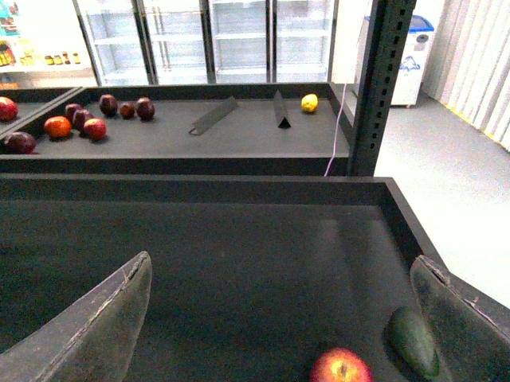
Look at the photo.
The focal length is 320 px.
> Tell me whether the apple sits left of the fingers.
nope
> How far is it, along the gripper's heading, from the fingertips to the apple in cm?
16.6 centimetres
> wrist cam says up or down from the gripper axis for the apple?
down
